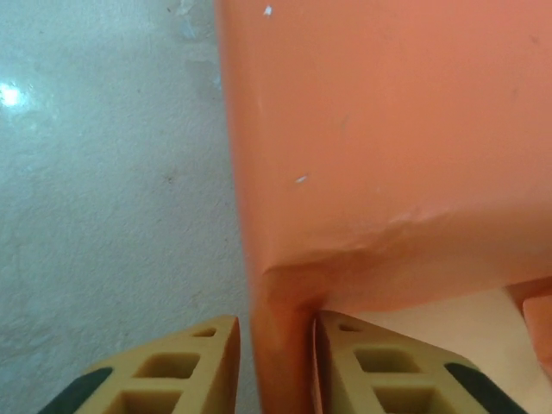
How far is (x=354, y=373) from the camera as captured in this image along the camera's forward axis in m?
0.061

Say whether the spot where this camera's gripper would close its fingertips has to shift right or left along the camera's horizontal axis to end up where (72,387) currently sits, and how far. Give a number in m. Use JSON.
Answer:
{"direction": "left", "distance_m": 0.036}

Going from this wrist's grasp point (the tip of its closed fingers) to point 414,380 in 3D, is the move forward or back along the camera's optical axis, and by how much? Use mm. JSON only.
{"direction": "back", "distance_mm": 35}

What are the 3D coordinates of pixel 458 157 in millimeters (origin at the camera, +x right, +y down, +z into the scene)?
(33, -8, 59)

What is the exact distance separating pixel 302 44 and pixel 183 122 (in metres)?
0.082

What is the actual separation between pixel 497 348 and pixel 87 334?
14.3 cm

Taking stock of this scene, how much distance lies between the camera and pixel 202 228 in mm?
126

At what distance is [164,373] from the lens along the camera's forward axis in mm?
73

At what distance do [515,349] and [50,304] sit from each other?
0.539 feet

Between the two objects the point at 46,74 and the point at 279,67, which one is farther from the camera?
the point at 46,74

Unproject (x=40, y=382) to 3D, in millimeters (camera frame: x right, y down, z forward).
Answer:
(-77, 59, 111)

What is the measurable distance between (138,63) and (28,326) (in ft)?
0.363

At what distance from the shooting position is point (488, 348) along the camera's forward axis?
0.383 feet

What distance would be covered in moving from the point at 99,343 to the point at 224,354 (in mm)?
66

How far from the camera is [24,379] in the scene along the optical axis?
4.36 inches

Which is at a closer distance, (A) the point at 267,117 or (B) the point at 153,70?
(A) the point at 267,117

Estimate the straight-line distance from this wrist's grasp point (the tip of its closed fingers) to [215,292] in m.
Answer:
0.034

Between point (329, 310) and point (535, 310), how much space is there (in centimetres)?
7.9

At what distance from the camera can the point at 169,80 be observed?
14.2cm

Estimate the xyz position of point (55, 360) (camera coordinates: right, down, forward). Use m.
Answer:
(-0.073, 0.053, 0.113)

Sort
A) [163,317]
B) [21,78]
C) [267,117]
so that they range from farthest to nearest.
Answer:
[21,78] > [163,317] > [267,117]

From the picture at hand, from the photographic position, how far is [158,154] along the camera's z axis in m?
0.133

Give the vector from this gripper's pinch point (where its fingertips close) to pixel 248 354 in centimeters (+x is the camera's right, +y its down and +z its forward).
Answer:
(-0.9, 1.7, 2.1)

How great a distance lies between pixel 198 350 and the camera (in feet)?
0.234

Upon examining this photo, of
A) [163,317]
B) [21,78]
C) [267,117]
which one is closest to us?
[267,117]

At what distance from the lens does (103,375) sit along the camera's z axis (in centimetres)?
6.2

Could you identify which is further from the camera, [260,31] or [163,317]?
[163,317]
